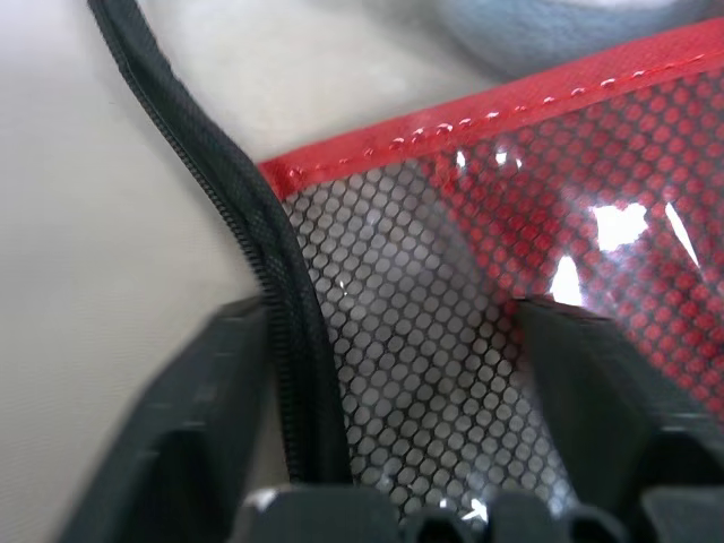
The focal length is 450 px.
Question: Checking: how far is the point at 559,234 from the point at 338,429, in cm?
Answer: 6.8 centimeters

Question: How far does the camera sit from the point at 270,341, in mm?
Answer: 91 millimeters

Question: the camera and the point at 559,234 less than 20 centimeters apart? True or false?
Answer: true

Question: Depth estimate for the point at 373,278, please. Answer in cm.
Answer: 10.2 centimeters

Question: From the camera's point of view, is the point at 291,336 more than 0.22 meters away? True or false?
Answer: false

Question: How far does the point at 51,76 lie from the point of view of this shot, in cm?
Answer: 11.2 centimeters

